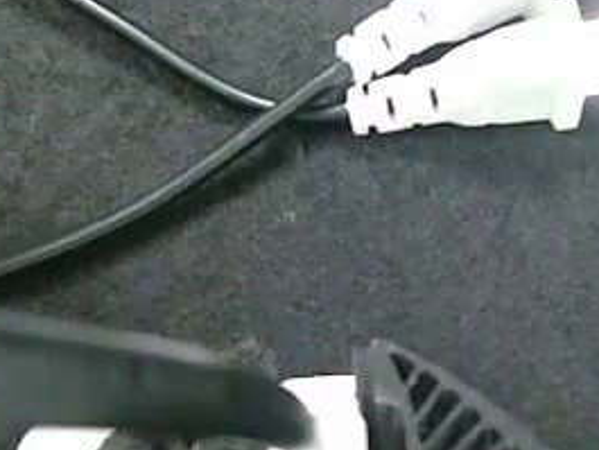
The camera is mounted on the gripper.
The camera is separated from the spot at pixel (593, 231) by 0.170m.
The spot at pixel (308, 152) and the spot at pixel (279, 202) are 0.010m apart.
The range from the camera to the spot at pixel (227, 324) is 0.163m.
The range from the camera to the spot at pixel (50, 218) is 0.166m.
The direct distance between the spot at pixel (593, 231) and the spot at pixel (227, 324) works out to 0.063m.
